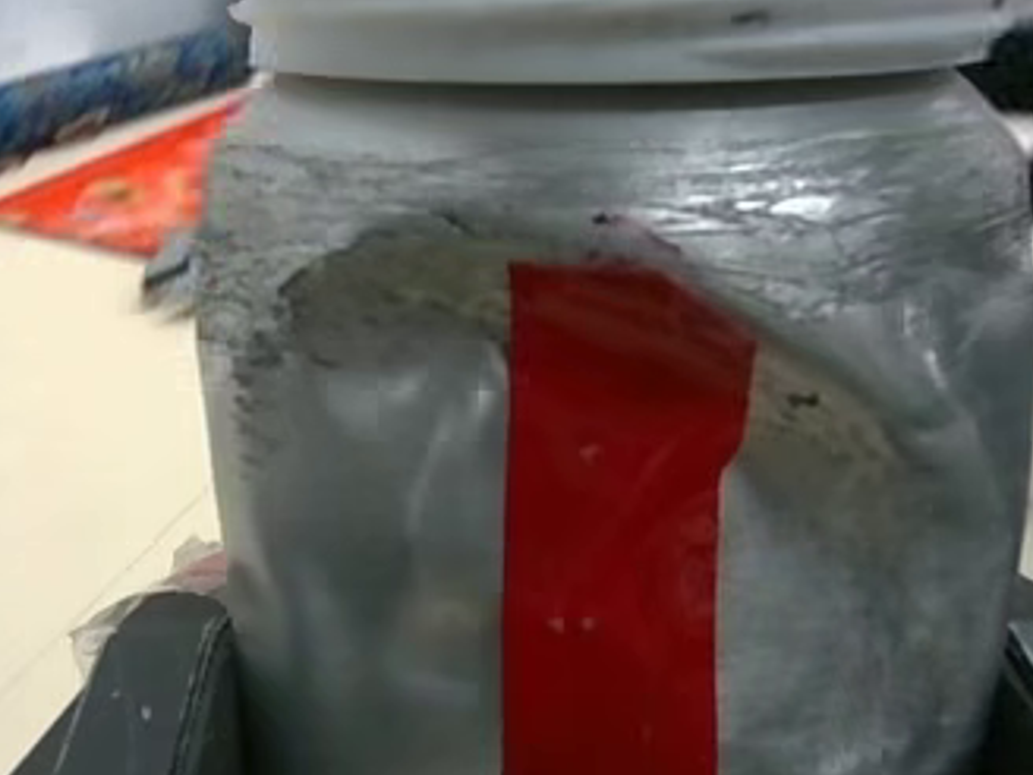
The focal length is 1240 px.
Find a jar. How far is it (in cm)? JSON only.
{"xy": [615, 678], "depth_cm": 6.4}
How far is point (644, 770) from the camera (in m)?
0.066
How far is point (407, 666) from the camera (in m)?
0.068
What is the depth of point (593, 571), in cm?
6.3
